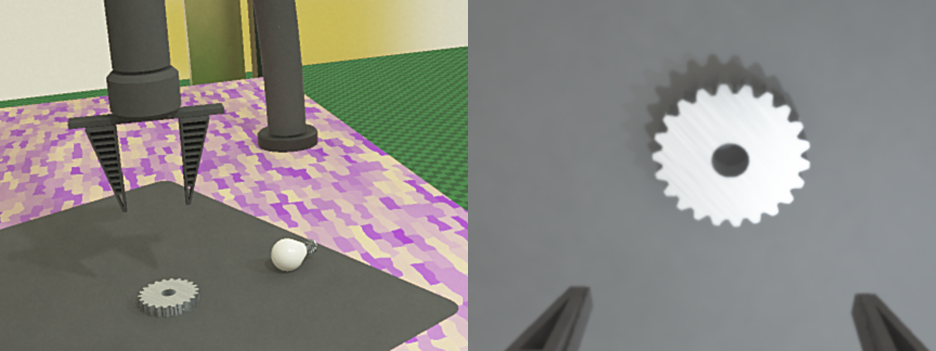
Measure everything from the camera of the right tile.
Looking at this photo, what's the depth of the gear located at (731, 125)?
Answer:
Close to 162 millimetres.
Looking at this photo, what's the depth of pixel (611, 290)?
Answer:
Close to 212 millimetres.
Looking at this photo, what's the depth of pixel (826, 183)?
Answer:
Close to 181 millimetres.
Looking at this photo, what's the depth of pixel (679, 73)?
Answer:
Close to 165 millimetres.
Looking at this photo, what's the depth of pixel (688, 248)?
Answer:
Close to 199 millimetres.
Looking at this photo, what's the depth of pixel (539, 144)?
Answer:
Close to 181 millimetres.
